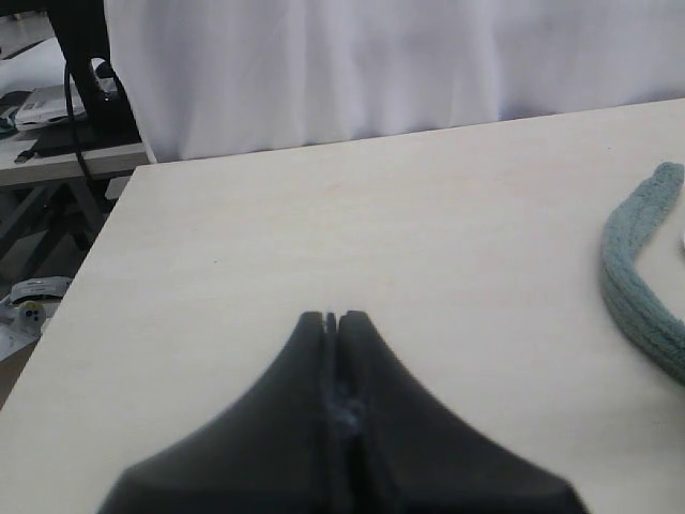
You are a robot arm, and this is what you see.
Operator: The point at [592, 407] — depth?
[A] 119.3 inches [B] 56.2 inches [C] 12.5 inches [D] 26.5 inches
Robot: C
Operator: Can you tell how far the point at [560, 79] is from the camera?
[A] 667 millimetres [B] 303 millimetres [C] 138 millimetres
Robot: A
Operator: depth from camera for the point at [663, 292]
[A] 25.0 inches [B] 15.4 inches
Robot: B
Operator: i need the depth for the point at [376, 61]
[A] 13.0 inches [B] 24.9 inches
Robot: B
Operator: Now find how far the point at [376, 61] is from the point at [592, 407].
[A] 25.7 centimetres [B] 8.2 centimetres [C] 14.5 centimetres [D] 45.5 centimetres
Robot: D
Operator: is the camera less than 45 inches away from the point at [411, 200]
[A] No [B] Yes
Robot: B
